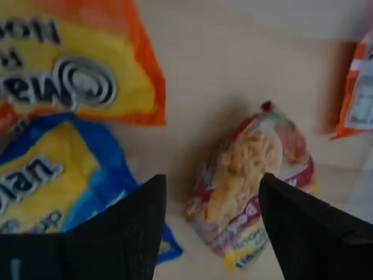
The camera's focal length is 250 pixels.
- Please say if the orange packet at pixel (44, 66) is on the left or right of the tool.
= left
